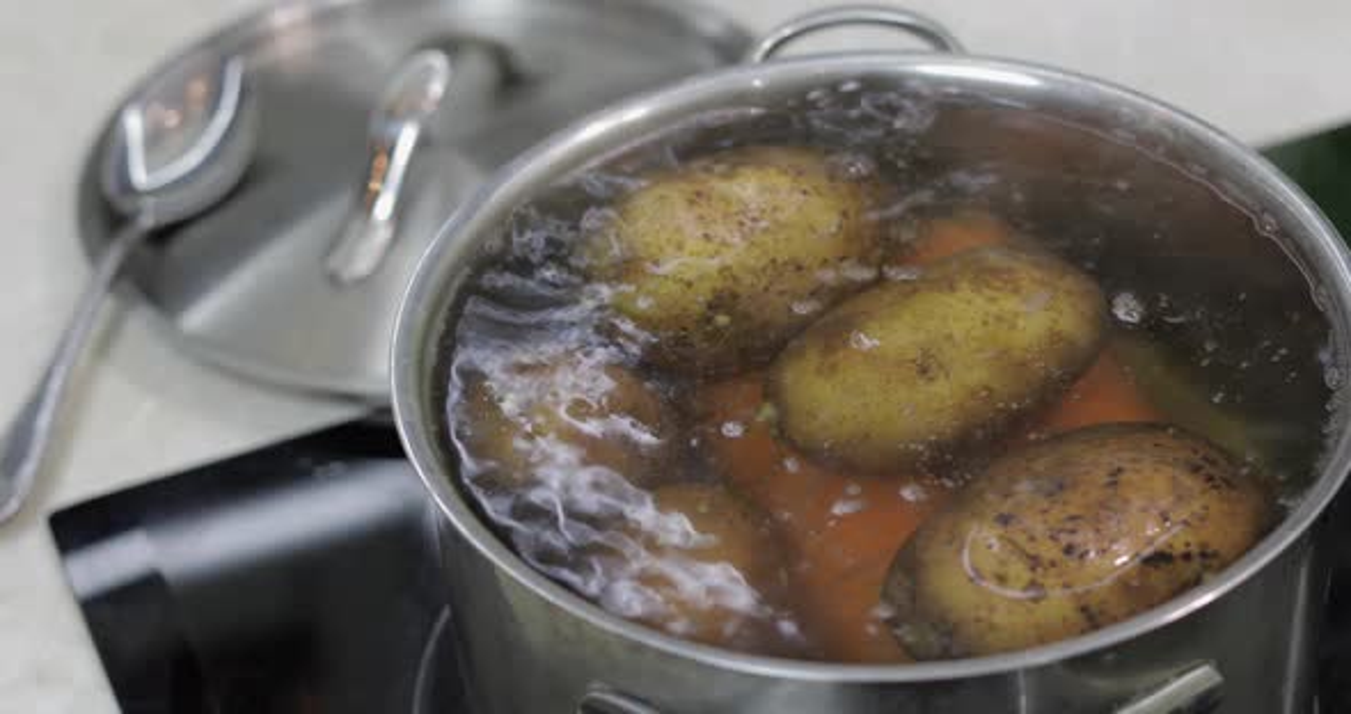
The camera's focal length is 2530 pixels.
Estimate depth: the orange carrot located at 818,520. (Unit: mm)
562 mm
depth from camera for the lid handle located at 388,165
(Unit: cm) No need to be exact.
83 cm
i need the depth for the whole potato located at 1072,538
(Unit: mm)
538 mm
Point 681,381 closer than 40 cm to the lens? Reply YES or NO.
NO
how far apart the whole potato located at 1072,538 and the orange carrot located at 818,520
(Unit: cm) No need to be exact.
6 cm
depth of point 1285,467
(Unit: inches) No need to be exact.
22 in
